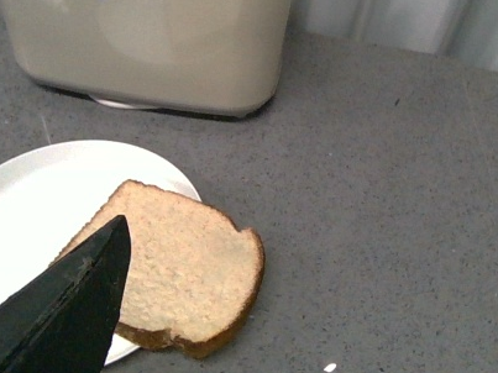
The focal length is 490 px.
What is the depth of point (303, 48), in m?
0.591
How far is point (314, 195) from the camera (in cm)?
42.7
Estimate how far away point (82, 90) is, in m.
0.456
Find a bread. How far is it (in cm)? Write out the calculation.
Location: (195, 271)
Endpoints: (125, 338), (199, 202)
Size in the image = sqrt((199 - 125)^2 + (338 - 202)^2) = 155 px
Real size ≈ 10.3 cm
Distance = focal length * real size / size in the image = 490 * 10.3 / 155 = 32.6 cm
